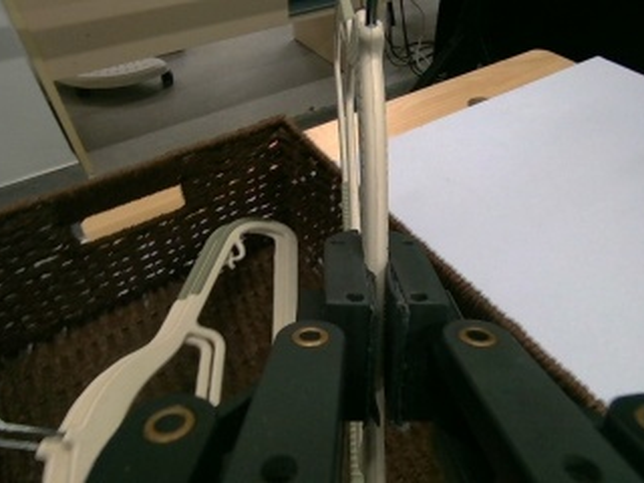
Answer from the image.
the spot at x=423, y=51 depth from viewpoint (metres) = 2.00
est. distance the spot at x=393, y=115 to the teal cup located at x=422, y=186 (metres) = No teal cup visible
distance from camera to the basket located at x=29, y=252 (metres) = 0.29
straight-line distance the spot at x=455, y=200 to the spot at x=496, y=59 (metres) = 1.30
